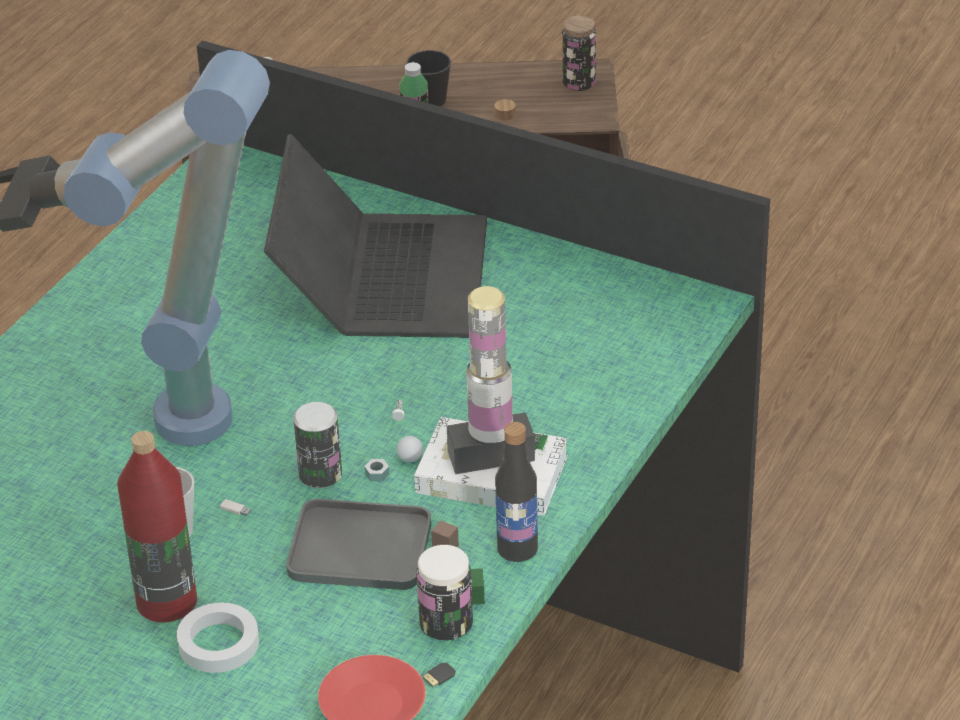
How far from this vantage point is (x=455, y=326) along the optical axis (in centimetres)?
406.6

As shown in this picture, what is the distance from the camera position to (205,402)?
3.863 m

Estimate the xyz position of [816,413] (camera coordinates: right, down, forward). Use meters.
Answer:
(0.701, 0.111, 5.247)

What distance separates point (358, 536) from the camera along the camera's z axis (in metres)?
3.706

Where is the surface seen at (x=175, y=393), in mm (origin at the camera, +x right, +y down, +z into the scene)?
(-465, 51, 3842)

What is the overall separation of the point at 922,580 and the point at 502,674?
2.768 feet

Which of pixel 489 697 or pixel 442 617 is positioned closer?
pixel 442 617

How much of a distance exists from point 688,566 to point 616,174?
0.840m

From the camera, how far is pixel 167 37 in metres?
6.440

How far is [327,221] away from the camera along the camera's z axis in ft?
13.730

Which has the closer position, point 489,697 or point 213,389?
point 213,389

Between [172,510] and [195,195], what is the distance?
457 millimetres

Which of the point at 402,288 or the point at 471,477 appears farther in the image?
the point at 402,288

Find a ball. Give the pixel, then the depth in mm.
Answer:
(409, 449), 3807 mm

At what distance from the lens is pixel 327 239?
415.6 cm

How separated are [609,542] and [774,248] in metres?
1.268

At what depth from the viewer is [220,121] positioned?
346.7 cm

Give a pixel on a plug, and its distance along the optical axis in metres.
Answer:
(234, 507), 3.754 metres

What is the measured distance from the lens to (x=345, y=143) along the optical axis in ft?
14.341
